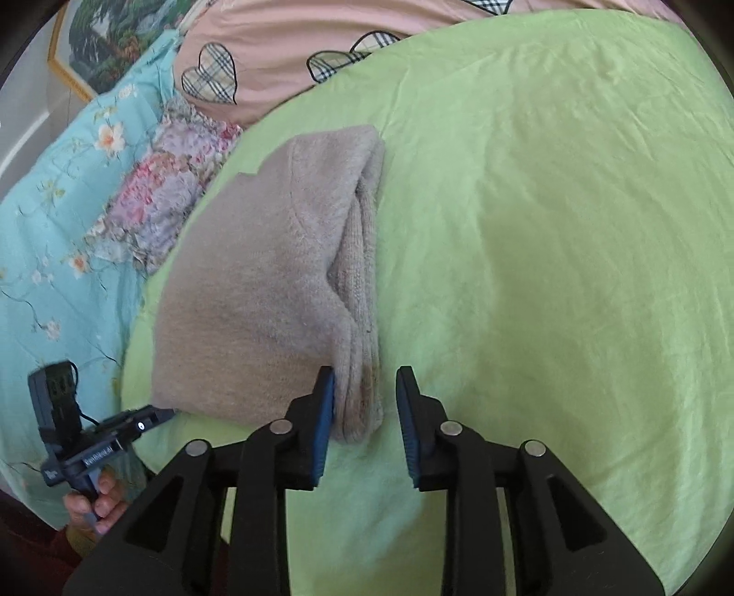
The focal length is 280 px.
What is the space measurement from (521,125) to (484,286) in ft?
0.559

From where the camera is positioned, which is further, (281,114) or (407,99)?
(281,114)

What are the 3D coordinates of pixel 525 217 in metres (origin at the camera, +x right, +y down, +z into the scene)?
(0.100, -0.055, 0.152)

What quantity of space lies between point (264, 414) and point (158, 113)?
2.737ft

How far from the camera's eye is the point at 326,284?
0.482ft

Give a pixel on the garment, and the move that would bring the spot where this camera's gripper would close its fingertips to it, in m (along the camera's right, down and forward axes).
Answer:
[265, 284], offset (-0.058, -0.048, 0.027)

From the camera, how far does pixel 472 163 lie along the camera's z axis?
0.661ft

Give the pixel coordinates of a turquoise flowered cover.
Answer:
(55, 219)

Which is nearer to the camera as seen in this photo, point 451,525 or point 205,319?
point 451,525

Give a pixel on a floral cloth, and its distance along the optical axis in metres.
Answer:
(155,201), 0.497 metres

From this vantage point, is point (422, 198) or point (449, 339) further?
point (422, 198)

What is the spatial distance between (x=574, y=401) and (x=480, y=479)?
6.8cm

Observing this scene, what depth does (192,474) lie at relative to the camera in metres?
0.053

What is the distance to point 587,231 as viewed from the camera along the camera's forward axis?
11.7 centimetres

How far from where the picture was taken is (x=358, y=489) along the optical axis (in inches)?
4.95

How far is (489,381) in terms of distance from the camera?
0.400 ft

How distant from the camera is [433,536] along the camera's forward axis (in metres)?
0.098

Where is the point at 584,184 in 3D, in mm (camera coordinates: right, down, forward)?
(140, -77, 129)

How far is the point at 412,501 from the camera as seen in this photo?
0.112m

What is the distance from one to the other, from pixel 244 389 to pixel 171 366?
0.286 ft
